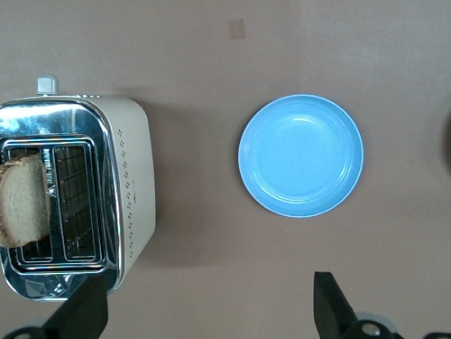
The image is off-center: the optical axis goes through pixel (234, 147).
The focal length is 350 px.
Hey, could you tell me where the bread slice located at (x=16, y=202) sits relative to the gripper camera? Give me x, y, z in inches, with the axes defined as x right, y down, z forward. -9.5, 2.4, 15.1
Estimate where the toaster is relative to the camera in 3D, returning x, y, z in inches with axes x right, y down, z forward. -6.4, -0.4, 15.6
